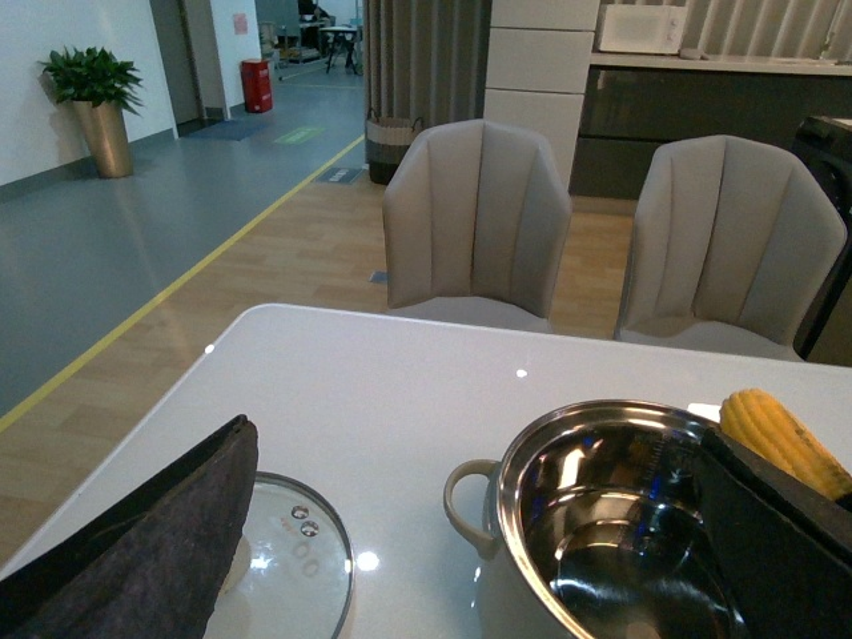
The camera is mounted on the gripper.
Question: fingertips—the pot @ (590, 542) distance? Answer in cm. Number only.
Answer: 40.4

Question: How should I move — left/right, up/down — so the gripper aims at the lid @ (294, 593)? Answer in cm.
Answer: left by 11.9, down by 35.1

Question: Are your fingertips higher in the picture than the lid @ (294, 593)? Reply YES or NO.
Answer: YES

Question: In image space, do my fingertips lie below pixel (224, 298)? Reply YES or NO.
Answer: YES

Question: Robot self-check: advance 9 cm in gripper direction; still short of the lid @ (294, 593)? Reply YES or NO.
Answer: YES

